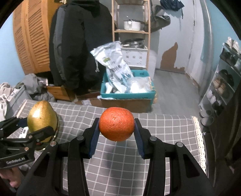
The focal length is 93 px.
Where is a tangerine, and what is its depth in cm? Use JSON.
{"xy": [116, 124], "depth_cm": 9.3}
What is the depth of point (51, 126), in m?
0.13
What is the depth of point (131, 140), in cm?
33.9
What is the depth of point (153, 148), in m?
0.06
